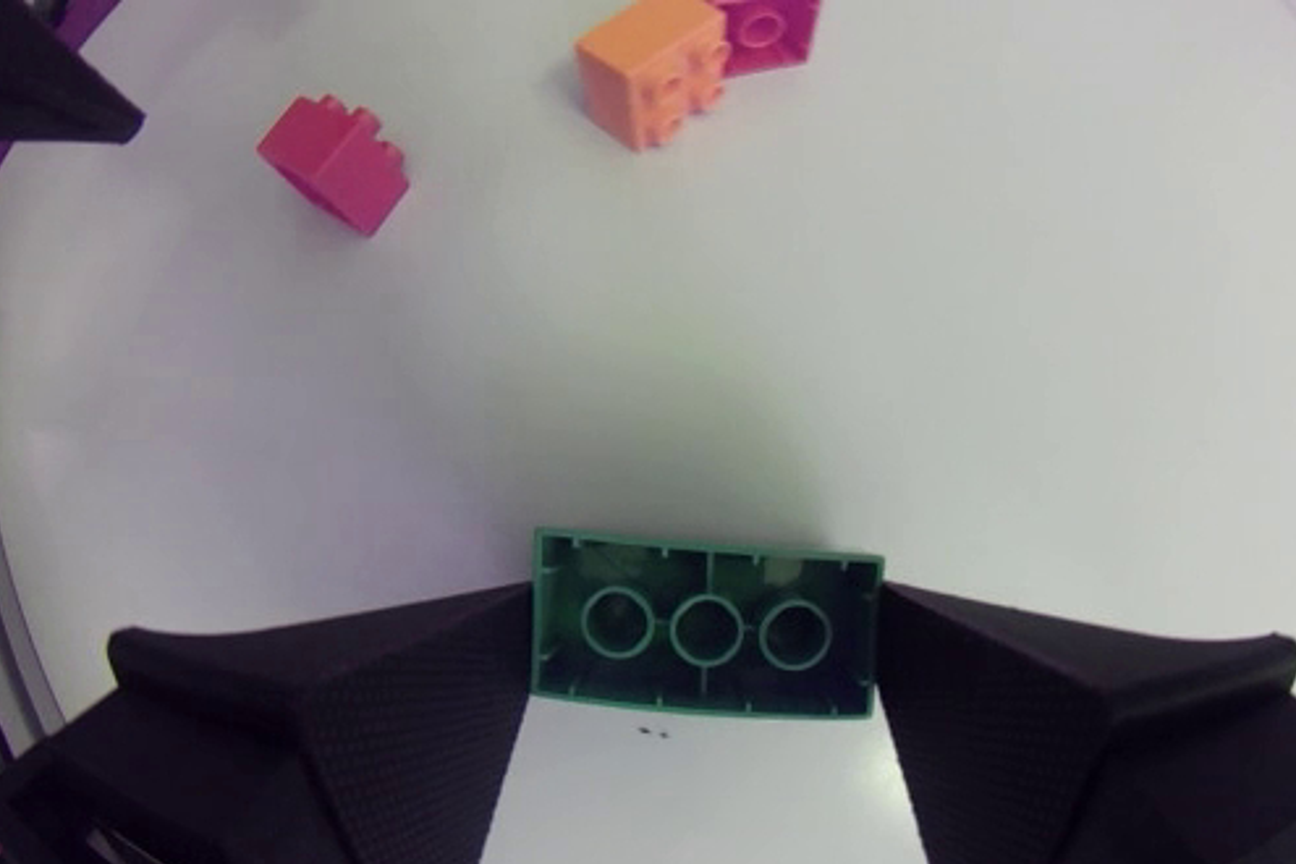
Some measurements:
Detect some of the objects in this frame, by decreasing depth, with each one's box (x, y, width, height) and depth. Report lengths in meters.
1. pink toy brick: [710, 0, 109, 76]; 0.132 m
2. orange toy brick: [576, 0, 154, 149]; 0.113 m
3. pink toy brick: [257, 94, 151, 142]; 0.106 m

